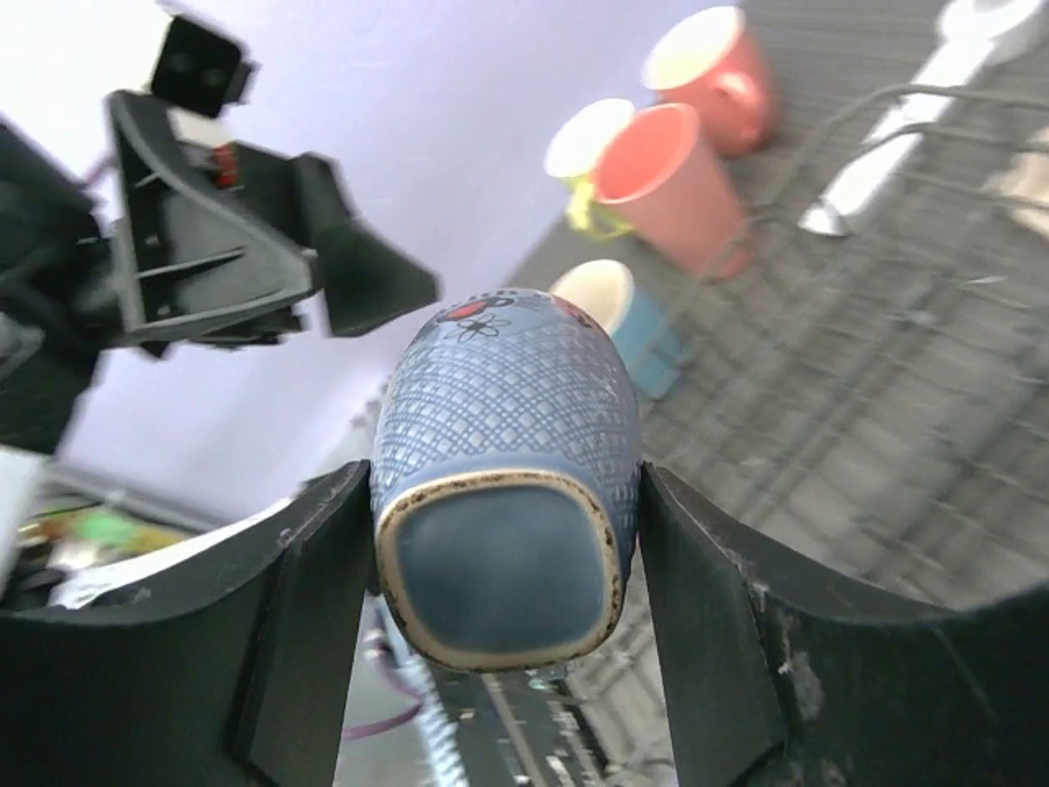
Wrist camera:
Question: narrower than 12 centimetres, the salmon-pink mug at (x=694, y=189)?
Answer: Yes.

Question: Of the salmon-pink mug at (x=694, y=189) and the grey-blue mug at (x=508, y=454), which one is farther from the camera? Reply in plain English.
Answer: Ranking the grey-blue mug at (x=508, y=454) and the salmon-pink mug at (x=694, y=189) by depth, the farther comes out as the salmon-pink mug.

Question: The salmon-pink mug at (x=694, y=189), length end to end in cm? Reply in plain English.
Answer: The estimate for the length of the salmon-pink mug at (x=694, y=189) is 12.2 centimetres.

